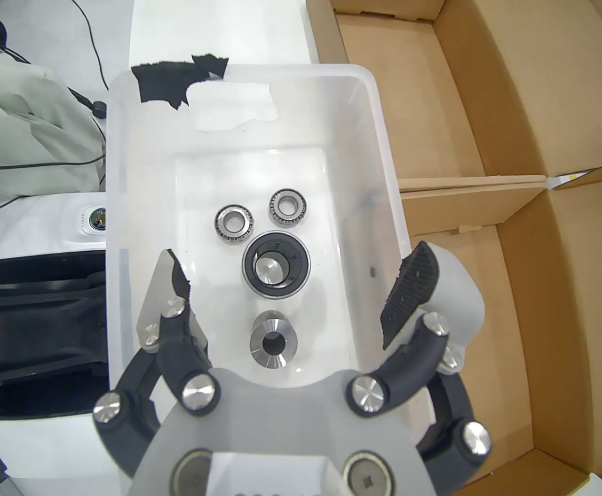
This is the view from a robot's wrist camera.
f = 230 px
Q: What distance is the metal collar at [275, 338] from the camera at in inches? Roughly is fine.
A: 7 inches
Q: Can you tell me which is farther away, the spot at [392, 132] or the spot at [85, 386]?
A: The spot at [85, 386]
Q: What depth does the camera see the spot at [501, 197] at in inches? Roughly is fine.
A: 8 inches
Q: What's the depth of the spot at [322, 353] in this frame in inches? Roughly is fine.
A: 9 inches
Q: Depth comparison between the spot at [429, 61] and the spot at [131, 244]: which is farther?
A: The spot at [429, 61]
